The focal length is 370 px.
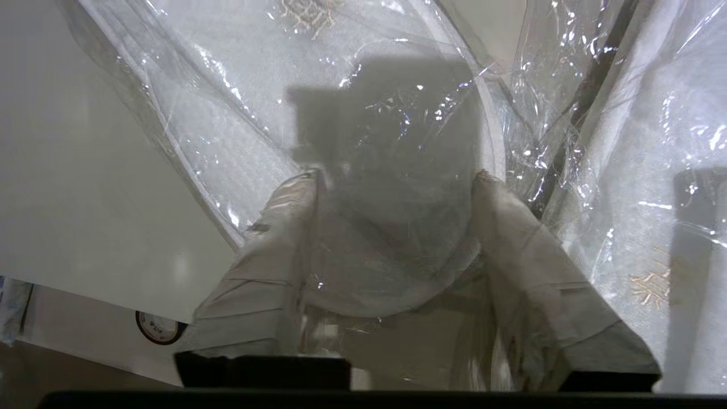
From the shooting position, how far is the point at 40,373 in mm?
470
